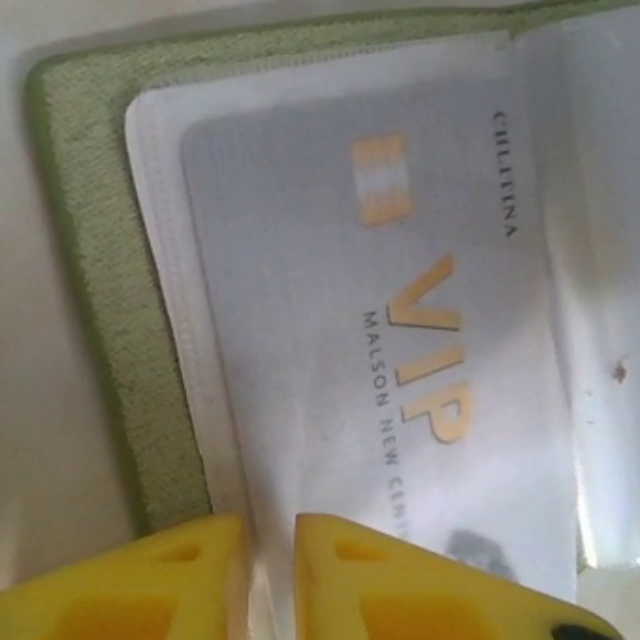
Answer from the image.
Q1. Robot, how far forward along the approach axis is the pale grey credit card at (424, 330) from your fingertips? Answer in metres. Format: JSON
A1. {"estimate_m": 0.022}

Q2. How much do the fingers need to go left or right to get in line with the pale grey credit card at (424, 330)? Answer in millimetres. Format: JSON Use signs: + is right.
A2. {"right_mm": 22}

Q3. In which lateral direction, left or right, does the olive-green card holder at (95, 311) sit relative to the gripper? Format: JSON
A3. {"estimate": "left"}

